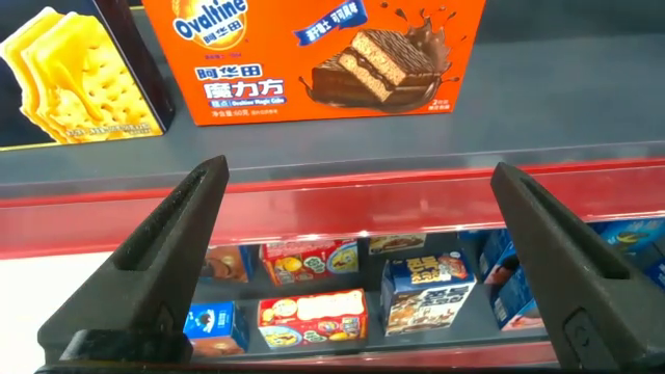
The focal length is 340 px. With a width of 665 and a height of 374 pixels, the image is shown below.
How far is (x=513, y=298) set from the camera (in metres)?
0.481

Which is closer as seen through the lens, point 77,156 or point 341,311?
point 77,156

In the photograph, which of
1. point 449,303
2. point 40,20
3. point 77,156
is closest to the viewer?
point 40,20

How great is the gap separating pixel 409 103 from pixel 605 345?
0.179 meters

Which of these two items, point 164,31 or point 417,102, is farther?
point 417,102

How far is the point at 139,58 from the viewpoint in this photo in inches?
7.90

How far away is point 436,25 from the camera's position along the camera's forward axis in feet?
0.612

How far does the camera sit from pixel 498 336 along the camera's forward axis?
0.508m

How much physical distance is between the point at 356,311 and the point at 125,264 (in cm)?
41.9

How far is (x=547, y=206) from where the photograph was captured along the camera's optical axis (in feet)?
0.328

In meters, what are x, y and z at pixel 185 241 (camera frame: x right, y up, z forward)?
(-0.039, -0.014, 0.091)

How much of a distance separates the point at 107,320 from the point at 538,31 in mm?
363

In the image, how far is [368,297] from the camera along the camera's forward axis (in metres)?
0.549

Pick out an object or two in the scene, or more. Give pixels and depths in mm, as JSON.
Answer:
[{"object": "orange box", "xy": [323, 57], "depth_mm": 199}]

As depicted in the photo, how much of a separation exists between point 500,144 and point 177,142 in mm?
210

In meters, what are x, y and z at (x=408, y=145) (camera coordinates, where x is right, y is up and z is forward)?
(0.049, 0.028, 0.217)

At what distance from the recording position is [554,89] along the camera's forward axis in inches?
9.86

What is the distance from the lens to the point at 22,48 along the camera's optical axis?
0.177 meters
